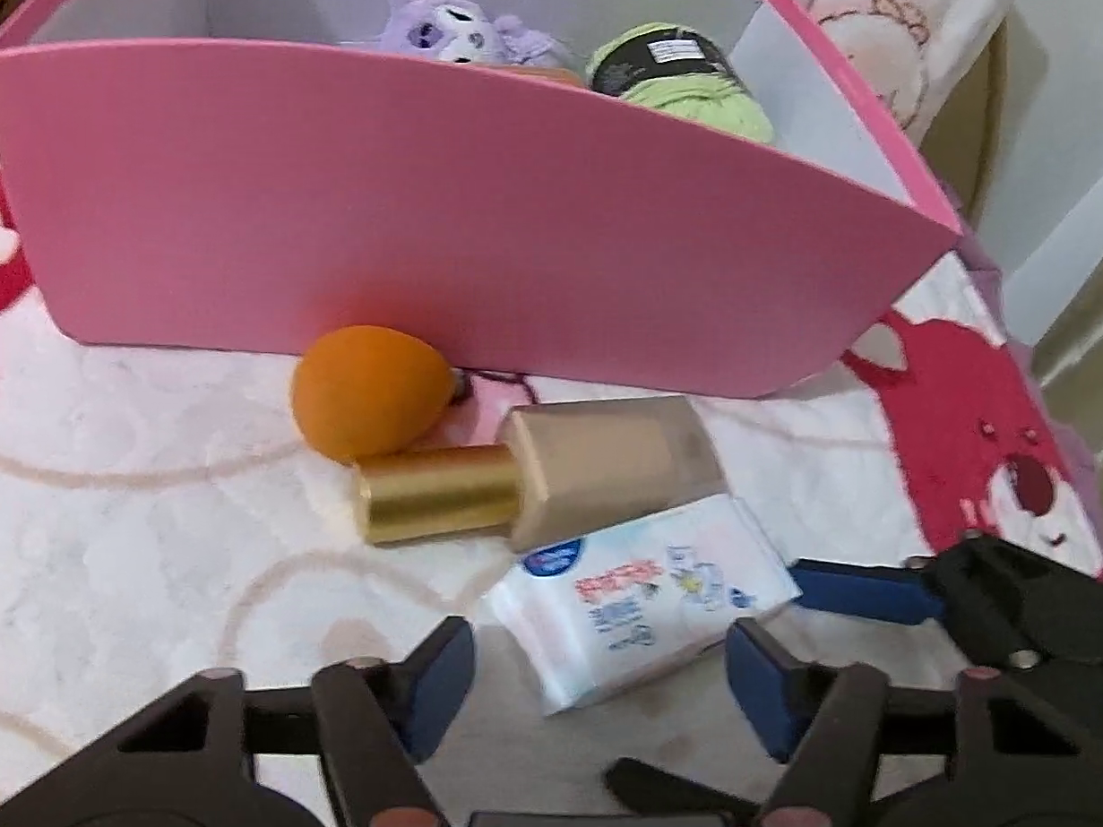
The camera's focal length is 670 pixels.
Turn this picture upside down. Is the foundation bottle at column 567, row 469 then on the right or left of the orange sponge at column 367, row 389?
left
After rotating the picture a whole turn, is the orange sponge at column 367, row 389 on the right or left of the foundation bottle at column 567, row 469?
left
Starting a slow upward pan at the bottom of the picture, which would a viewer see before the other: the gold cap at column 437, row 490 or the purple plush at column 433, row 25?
the gold cap
